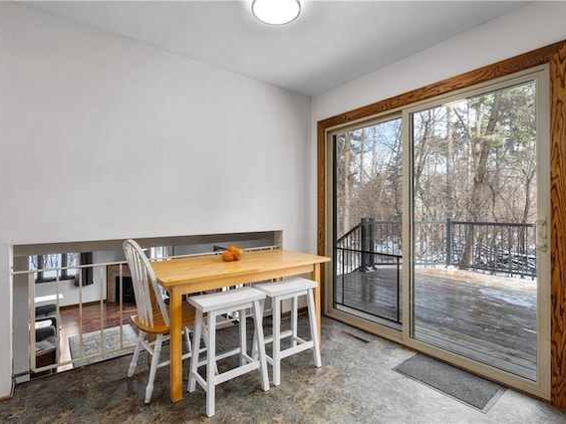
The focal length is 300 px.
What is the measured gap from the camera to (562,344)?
1.87 metres

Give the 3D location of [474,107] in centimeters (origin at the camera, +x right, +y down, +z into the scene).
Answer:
(149, -81, 235)

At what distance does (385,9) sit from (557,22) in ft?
3.47

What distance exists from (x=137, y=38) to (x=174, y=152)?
0.94m

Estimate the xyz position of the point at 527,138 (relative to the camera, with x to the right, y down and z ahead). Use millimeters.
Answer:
(1687, -505, 2081)

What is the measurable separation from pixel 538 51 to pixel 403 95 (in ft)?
3.15

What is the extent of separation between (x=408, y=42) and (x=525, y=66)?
2.81 feet

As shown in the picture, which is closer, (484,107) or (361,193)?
(484,107)

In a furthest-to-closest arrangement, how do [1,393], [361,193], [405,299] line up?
[361,193] > [405,299] > [1,393]

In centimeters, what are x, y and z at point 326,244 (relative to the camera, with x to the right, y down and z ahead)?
(51, 38, 353)

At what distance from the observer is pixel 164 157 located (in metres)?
2.62

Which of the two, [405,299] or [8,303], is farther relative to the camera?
[405,299]

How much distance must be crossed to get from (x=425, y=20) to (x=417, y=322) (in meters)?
2.46

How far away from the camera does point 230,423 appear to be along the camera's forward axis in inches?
68.6

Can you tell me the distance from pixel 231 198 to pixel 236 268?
102 cm

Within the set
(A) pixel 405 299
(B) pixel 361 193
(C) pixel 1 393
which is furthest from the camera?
(B) pixel 361 193

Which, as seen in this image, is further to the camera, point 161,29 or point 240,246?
point 240,246

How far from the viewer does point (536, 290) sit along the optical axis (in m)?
2.05

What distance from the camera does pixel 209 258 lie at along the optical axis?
8.74 feet

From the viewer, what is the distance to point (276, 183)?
3416 mm

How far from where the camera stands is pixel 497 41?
7.09 feet

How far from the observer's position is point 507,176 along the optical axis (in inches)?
86.1

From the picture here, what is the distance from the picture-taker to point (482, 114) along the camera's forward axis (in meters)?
2.31
